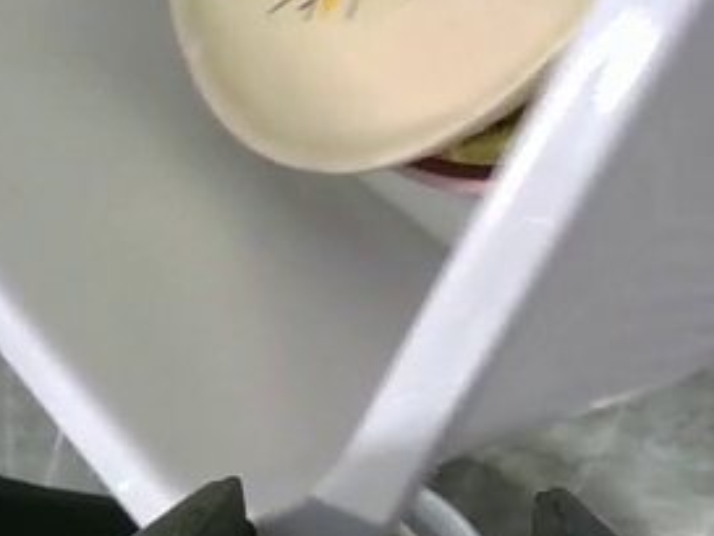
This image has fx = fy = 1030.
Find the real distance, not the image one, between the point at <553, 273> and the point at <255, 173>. About 7.8 inches, straight-line.
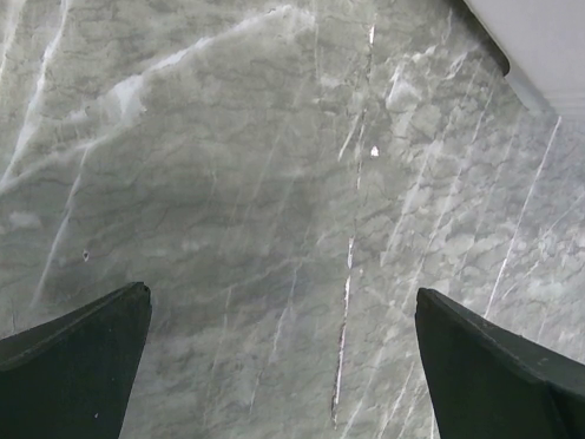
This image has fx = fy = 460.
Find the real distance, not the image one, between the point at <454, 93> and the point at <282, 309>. About 6.1 inches, straight-line.
